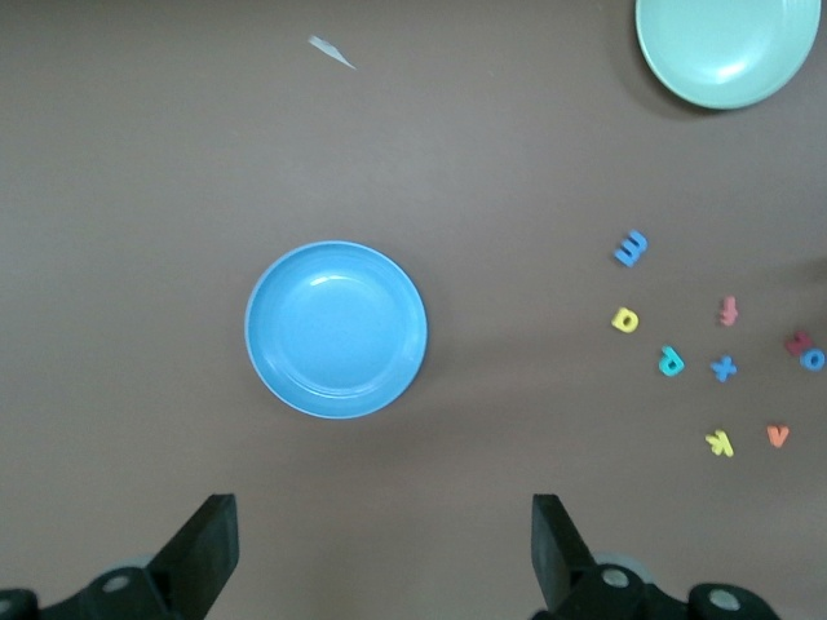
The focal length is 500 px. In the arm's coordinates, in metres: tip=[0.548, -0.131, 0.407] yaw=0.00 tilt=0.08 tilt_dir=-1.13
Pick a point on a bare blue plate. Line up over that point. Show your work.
Bare blue plate: pixel (336, 330)
Going straight down, the gripper lands at: (396, 315)
Error right in the image ≈ -0.069 m
Error up in the image ≈ -0.016 m
Image right, in the arm's axes = (cos(yaw), sin(yaw)) = (cos(0.00), sin(0.00)) = (1.000, 0.000)
Image up, in the arm's axes = (-sin(yaw), cos(yaw)) = (0.000, 1.000)
Move = error right · image right + error up · image up = -0.069 · (1.000, 0.000) + (-0.016) · (0.000, 1.000) = (-0.069, -0.016) m
Goal = tip + move = (0.548, -0.131) + (-0.069, -0.016) = (0.479, -0.147) m
Length of the move = √((-0.069)² + (-0.016)²) = 0.071 m
Already lined up (within 0.02 m)? 0.071 ≥ 0.02, so no
